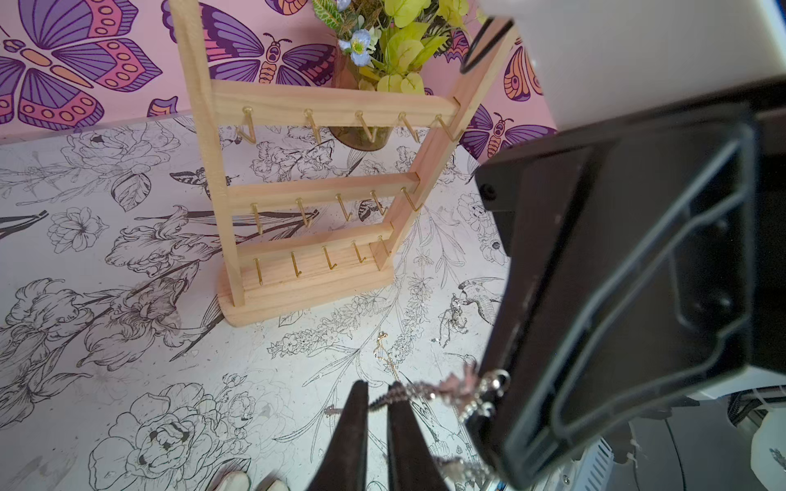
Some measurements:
the light wooden ladder-like rack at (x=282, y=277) ahead of fingertips along the gripper's axis = 0.21 meters
the light wooden ladder-like rack L/R of the gripper = left
